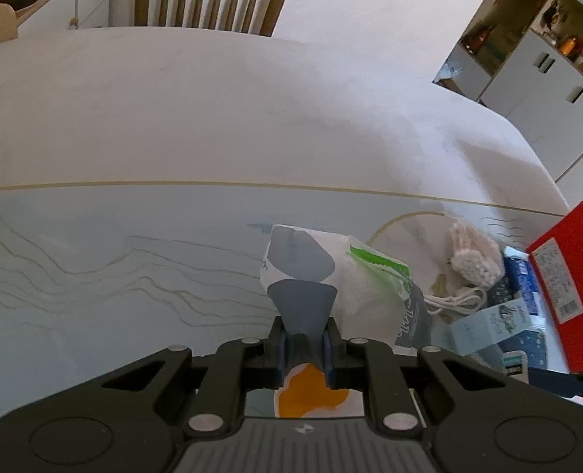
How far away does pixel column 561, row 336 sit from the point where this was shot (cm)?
28 centimeters.
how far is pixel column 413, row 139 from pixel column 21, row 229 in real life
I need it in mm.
424 millimeters.
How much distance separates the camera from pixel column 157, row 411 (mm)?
64 millimeters.
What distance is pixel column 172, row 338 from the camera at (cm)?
19 centimeters.
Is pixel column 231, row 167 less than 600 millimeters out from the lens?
Yes.
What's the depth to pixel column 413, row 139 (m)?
0.39 meters.
